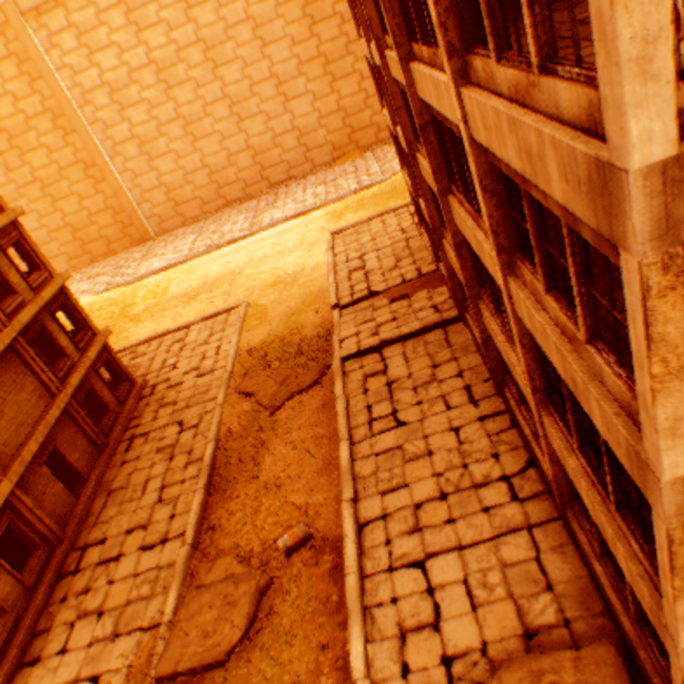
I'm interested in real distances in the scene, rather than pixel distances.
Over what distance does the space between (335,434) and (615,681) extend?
11366 millimetres

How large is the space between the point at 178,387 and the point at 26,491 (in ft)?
28.8

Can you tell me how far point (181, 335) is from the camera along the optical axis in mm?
31973

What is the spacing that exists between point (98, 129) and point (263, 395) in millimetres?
33662

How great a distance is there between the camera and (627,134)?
3515 millimetres

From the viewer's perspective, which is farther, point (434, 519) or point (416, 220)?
point (416, 220)

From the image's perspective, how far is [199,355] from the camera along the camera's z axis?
28836 mm

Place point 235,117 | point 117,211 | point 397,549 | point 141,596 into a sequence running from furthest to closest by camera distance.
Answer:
point 117,211 → point 235,117 → point 141,596 → point 397,549

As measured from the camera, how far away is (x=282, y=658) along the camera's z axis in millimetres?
12041

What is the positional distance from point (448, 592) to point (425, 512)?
2.41 metres

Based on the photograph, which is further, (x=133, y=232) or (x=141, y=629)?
(x=133, y=232)

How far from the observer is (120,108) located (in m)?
44.9

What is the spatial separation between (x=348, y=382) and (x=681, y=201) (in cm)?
1708

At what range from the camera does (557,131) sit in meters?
4.80

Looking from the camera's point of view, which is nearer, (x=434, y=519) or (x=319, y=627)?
(x=319, y=627)

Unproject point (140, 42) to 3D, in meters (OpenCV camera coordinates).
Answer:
(-14.72, -21.88, 42.81)

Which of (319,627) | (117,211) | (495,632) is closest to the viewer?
(495,632)

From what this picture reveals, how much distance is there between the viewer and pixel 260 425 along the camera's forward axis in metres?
21.0

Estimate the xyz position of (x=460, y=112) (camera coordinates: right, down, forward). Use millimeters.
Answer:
(1706, -3259, 8068)

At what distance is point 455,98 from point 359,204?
2947 cm

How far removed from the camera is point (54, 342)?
23470 mm

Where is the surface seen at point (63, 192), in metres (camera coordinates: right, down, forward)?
(-22.91, -12.25, 47.76)

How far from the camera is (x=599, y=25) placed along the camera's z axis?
338 cm
